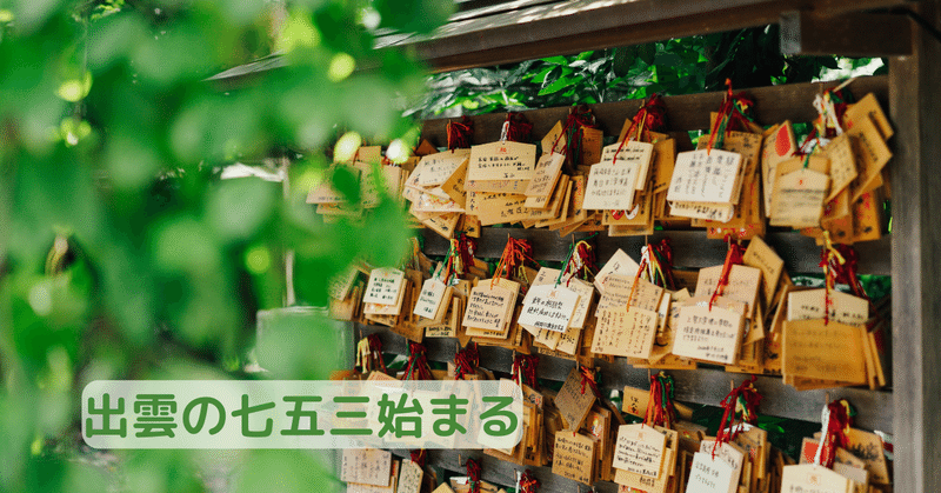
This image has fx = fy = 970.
Which is farther from the spot the photo was taken from, the spot at (912,61) or the spot at (588,113)?
spot at (588,113)
For this image, determine the depth of the wooden plank at (686,380). (Unit: m) Leave out the unit.
1.93
the depth at the spot at (478,367) in m? Leave out the unit.
2.27
Give an estimate of the distance between the spot at (588,113) and the wooden plank at (686,380). (Unit: m) Leave out the unit.
0.58
what is distance of the spot at (464,391) to the camera
(Unit: m) Leave out the unit.
2.25
